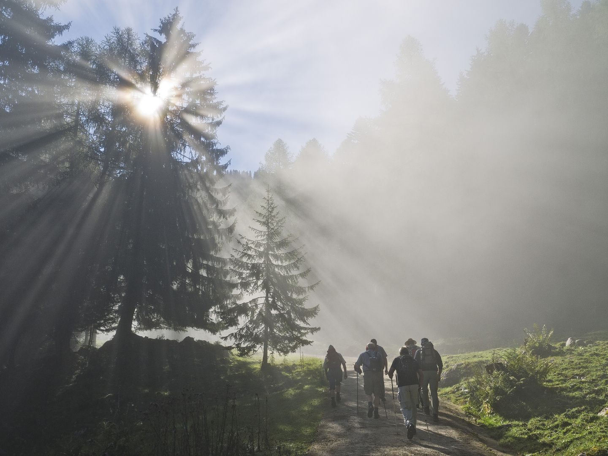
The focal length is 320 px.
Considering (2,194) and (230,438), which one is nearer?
(230,438)

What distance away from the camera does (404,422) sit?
7.82 m

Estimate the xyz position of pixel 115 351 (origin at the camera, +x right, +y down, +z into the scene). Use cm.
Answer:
(-813, 532, 1366)

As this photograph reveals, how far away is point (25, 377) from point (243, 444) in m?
10.2

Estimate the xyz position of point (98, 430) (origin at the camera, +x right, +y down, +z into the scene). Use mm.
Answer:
(-5709, 5604, 8766)

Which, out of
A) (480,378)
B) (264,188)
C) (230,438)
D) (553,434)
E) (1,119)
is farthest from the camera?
(264,188)

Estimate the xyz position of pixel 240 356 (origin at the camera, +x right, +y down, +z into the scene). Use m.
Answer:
(-3.07, 6.21, 15.26)

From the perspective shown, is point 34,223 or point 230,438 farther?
point 34,223

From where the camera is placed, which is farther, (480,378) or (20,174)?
(20,174)

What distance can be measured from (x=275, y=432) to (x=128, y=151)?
14215mm

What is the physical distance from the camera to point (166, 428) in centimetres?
510

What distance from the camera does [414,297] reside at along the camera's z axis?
99.3 ft

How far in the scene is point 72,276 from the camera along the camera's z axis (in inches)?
480

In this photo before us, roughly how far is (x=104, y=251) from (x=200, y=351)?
6621mm

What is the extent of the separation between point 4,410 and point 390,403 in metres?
11.8

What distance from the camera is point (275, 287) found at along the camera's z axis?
1631 cm

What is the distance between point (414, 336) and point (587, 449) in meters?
22.8

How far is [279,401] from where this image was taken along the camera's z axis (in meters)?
10.6

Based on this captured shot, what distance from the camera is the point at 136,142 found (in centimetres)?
1592

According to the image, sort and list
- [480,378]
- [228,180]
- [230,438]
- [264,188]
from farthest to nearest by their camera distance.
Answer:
[228,180] → [264,188] → [480,378] → [230,438]

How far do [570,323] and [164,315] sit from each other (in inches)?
893

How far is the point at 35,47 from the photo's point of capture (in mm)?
13133

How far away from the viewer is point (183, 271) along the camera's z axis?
597 inches
